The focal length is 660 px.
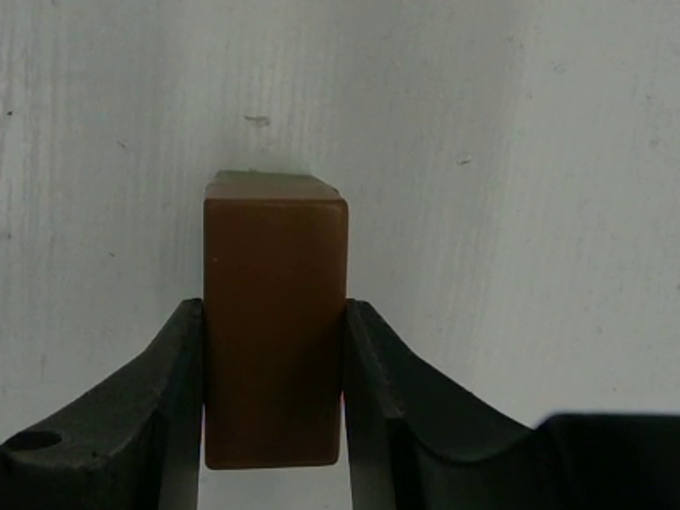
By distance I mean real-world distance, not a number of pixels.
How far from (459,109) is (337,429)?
4.02 inches

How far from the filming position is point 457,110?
0.197 meters

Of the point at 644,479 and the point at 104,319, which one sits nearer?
the point at 644,479

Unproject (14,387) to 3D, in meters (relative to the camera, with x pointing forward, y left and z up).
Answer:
(0.183, 0.094, -0.038)

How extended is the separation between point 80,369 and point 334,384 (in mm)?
85

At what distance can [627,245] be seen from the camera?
22.2 centimetres

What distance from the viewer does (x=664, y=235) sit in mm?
224

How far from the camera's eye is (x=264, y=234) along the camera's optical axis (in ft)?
0.440

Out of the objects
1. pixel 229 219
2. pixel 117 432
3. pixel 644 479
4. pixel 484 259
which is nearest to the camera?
pixel 644 479

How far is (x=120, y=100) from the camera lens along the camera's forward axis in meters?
0.172

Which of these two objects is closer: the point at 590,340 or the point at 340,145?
the point at 340,145

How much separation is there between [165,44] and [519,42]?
10.4cm

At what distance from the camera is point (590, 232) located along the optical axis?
218 mm

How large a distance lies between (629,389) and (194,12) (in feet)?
0.618

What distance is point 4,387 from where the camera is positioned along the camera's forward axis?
18.2 centimetres

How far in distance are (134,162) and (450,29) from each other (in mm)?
99

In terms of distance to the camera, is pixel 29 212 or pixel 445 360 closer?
pixel 29 212

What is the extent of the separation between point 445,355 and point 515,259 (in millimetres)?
38

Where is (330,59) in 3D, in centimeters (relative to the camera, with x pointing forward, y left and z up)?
(18.4, 0.3, 5.6)

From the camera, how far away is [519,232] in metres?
0.211

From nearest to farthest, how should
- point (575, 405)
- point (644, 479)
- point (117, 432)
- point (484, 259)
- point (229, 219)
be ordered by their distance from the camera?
point (644, 479), point (117, 432), point (229, 219), point (484, 259), point (575, 405)

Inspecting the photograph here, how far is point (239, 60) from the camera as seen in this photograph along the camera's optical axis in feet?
0.582

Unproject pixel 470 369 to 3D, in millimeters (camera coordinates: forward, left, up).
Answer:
(219, -42, -37)
